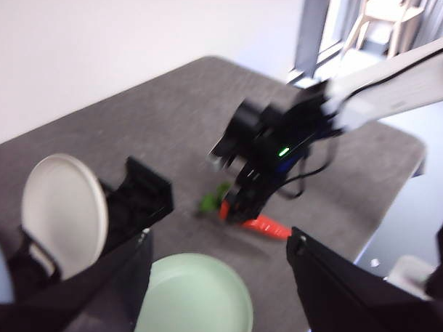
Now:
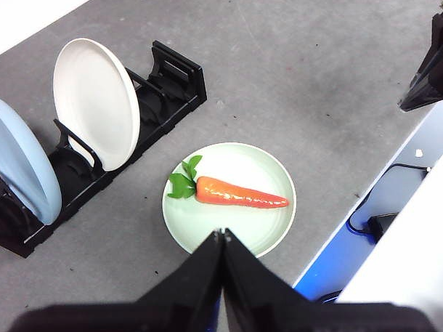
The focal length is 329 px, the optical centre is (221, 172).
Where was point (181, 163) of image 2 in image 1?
hidden
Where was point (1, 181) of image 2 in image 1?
out of view
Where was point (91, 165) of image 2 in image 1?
[50, 273]
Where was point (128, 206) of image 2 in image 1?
hidden
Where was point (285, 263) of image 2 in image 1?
out of view
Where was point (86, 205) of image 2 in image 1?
hidden
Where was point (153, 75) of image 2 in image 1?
[124, 185]
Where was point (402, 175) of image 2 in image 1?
hidden
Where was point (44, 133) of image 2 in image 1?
[5, 237]
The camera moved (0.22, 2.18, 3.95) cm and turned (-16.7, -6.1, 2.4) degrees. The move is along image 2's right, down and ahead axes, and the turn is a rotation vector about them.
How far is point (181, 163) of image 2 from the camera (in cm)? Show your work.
In image 1: hidden, so can't triangulate
Depth by eye: about 53.6 cm
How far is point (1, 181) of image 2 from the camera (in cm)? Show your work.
In image 1: out of view, so can't triangulate
Depth by eye: about 48.4 cm
